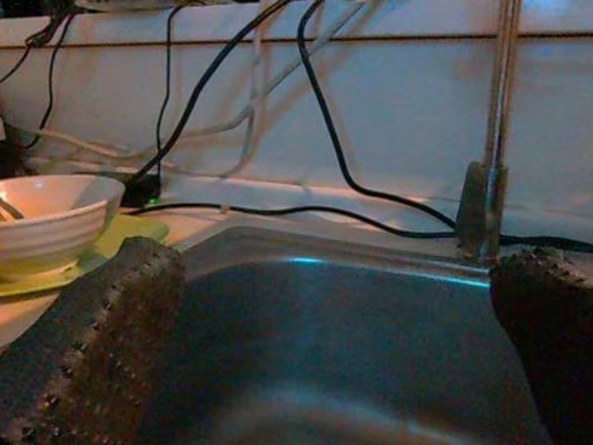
The camera depth at the tap at (499, 91) is 39.5 centimeters.
Looking at the point at (136, 141) and the point at (392, 63), the camera sits closer to the point at (392, 63).
The point at (247, 369) appears at a camera distance of 48.0 centimeters.
The Euclidean distance from the tap at (499, 91) to the point at (247, 369) measures 34.1 centimeters.
The point at (325, 68) sits 49.8 centimeters from the camera.
The distance from the camera to the point at (341, 78) minus the distance to the point at (164, 326) comes out to 40.5 centimeters.
Measured from the camera, the point at (45, 292) is 39.5 centimeters away.
